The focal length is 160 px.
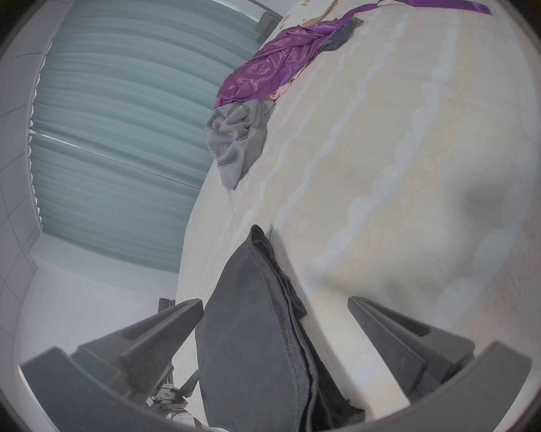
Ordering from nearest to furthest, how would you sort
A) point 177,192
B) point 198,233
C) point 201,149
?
point 198,233 < point 201,149 < point 177,192

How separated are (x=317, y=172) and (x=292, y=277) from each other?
103 mm

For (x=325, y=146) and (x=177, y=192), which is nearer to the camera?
(x=325, y=146)

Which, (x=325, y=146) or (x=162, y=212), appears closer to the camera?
(x=325, y=146)

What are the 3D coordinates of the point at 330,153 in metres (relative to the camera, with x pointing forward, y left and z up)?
(0.143, -0.057, 0.060)

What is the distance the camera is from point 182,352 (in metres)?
0.439

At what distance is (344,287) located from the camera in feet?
0.309

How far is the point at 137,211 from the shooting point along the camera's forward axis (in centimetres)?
154.7

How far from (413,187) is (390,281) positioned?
5.6cm

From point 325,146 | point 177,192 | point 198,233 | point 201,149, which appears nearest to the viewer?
point 325,146

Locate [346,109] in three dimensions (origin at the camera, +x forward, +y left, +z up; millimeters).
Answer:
(138, -79, 111)

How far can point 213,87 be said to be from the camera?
111.7 centimetres

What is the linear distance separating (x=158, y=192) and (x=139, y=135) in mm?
636

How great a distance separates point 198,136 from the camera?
1332 mm

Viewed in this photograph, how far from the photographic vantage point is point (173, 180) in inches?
59.18

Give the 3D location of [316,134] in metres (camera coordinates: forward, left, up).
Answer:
(0.170, -0.053, 0.096)

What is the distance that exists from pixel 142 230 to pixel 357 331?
2.360 metres

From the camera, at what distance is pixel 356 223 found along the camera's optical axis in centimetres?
10.2

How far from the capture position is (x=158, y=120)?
1118mm

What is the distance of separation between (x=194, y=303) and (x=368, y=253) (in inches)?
4.34

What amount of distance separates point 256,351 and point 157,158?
1.771 metres

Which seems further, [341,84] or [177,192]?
[177,192]

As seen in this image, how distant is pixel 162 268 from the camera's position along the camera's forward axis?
7.138 ft
